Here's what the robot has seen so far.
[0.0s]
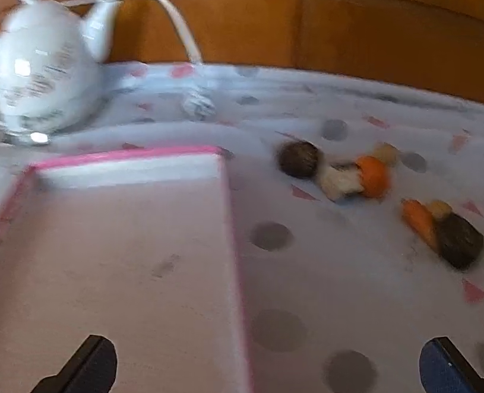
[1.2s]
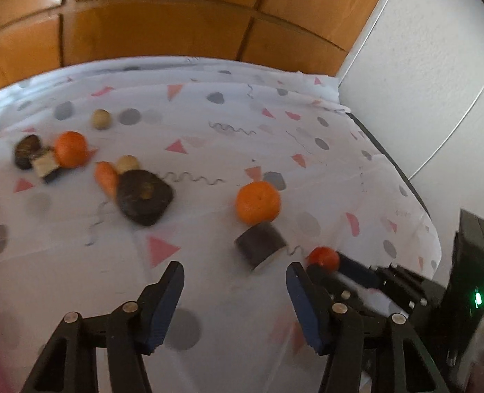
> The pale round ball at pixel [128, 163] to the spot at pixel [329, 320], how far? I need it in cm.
18.7 cm
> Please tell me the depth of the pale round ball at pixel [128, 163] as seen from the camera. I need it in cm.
17.0 cm
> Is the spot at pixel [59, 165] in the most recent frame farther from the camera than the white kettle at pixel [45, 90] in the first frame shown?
No
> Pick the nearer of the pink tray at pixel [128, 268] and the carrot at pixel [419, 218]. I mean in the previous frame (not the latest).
The pink tray
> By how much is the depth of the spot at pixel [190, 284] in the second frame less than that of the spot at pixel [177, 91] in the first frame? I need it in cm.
35.3 cm
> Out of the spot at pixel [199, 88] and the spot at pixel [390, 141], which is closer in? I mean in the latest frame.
The spot at pixel [199, 88]
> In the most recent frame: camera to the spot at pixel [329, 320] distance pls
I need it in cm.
6.5 cm
